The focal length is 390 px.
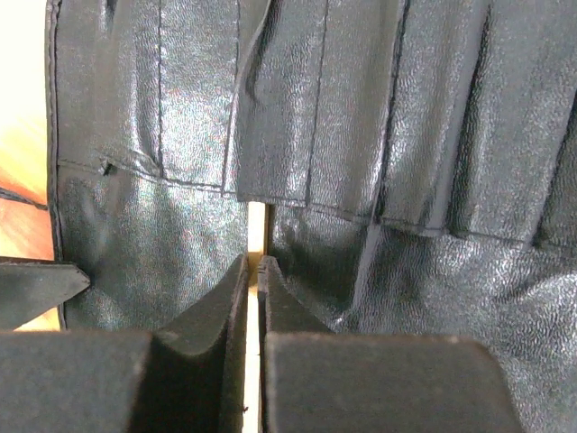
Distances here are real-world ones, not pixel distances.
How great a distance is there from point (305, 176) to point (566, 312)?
89 mm

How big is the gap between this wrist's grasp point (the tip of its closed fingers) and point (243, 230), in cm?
1.4

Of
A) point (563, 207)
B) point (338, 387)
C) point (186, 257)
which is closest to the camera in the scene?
point (338, 387)

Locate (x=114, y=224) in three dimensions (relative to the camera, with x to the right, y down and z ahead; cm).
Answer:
(-7.9, 0.3, 17.3)

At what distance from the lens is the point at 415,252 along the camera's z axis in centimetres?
12.8

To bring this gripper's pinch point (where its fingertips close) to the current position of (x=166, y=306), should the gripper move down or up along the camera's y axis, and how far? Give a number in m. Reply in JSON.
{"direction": "down", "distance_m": 0.022}

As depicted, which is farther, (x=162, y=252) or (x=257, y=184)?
(x=162, y=252)

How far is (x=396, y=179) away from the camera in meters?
0.123

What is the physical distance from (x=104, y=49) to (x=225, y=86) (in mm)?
57

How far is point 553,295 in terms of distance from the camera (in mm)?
117

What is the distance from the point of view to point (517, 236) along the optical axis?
115 millimetres

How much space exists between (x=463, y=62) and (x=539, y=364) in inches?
3.70

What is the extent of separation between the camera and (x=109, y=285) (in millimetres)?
182

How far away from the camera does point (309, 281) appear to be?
0.143 metres

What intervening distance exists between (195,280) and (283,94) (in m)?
0.085

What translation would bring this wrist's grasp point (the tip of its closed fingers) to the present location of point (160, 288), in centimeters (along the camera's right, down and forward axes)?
(-4.6, 1.3, 2.2)

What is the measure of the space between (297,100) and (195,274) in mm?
83

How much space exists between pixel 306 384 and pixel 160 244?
0.147 m

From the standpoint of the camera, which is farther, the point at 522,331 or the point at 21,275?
the point at 21,275

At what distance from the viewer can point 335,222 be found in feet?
0.441

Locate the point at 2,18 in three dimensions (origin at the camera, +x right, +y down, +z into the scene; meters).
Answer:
(-0.133, -0.092, 0.173)

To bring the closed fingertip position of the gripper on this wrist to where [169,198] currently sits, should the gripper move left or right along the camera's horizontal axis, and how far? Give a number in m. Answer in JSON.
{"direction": "left", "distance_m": 0.038}

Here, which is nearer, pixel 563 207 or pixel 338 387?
pixel 338 387

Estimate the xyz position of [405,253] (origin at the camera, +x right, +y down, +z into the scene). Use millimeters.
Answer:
(38, 12, 129)

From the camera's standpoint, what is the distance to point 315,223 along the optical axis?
137 mm

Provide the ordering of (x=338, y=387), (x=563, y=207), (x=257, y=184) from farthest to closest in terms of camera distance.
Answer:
(x=257, y=184) → (x=563, y=207) → (x=338, y=387)

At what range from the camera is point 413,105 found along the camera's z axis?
0.116 m
